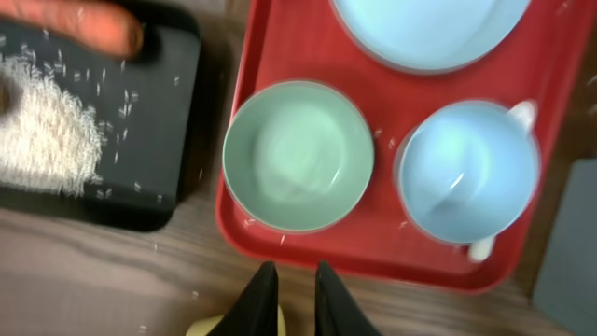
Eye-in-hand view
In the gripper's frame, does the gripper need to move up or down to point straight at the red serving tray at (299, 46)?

up

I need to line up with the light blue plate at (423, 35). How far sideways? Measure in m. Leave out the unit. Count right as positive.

0.114

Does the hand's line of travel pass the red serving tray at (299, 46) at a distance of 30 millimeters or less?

No

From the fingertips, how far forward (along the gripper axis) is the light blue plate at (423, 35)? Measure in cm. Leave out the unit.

22.8

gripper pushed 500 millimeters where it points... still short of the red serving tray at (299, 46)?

No

